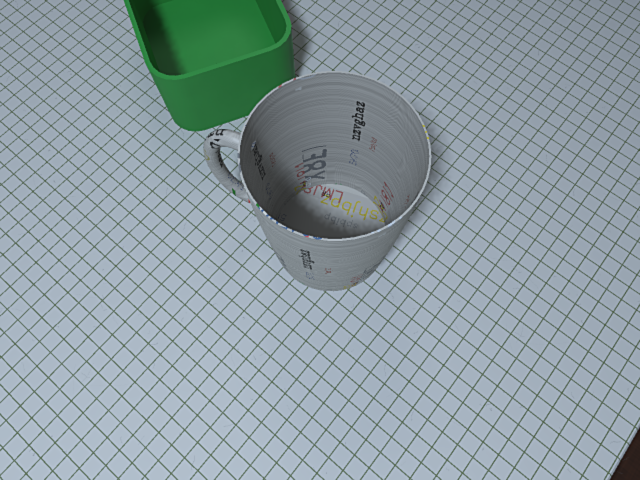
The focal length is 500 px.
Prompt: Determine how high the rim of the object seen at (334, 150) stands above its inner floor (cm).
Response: 12

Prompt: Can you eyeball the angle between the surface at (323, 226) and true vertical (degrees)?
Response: 90

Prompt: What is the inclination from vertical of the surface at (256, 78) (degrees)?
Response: 0

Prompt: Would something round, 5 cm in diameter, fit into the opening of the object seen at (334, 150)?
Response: Yes.

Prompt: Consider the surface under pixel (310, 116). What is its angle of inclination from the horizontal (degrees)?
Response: 87

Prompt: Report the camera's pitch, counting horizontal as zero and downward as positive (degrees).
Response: 70

